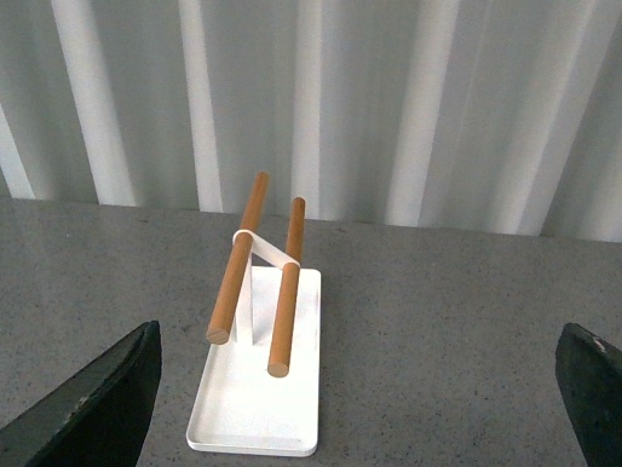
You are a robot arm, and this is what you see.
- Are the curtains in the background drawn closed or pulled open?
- The curtains are drawn closed.
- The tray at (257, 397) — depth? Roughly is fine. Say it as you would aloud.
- seventeen inches
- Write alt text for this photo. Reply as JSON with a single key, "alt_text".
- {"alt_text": "A white stand with two brown rods on a dark grey speckled surface, in front of a pale grey curtain."}
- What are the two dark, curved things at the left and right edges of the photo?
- They look like the fingers of the gripper that the camera is mounted on.
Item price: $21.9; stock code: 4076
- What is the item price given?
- $21.9
